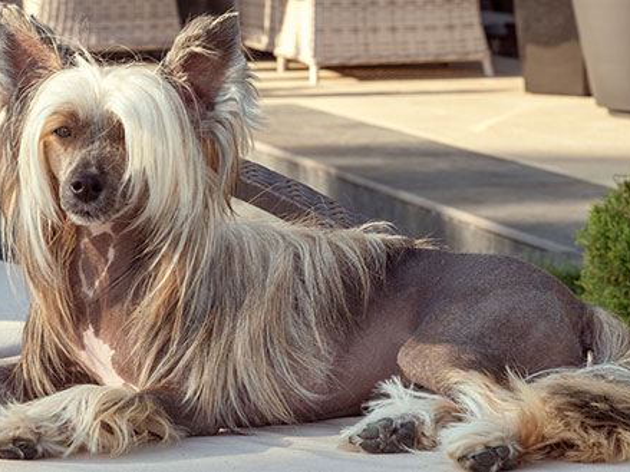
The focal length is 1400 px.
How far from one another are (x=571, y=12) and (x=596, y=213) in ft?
17.0

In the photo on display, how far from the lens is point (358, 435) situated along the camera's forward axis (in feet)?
8.57

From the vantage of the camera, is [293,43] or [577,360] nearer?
[577,360]

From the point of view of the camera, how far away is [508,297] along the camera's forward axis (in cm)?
278

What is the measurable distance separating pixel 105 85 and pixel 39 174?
8.3 inches

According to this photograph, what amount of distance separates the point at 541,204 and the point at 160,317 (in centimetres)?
341

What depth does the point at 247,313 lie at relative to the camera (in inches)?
108

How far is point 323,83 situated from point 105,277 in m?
8.07

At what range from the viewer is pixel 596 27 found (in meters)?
8.43

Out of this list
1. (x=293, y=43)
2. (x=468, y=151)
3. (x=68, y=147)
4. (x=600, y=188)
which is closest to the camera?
(x=68, y=147)

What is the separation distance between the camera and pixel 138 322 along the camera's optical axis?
108 inches

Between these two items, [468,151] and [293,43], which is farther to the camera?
[293,43]

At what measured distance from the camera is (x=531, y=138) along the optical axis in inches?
311

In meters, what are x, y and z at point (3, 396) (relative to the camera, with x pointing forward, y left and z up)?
(2.95, 0.66, -0.34)

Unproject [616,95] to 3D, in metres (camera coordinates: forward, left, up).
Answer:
(8.58, -1.82, 0.85)

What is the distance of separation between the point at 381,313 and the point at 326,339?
0.44ft

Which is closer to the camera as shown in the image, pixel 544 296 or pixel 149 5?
pixel 544 296

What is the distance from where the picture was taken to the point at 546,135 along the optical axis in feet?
26.1

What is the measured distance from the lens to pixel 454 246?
5.67m

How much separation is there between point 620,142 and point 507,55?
542 centimetres

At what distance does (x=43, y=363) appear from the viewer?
2.88m

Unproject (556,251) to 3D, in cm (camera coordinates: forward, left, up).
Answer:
(507, -86, -6)

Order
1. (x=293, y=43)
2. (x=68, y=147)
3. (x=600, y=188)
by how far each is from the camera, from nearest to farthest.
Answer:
(x=68, y=147) < (x=600, y=188) < (x=293, y=43)
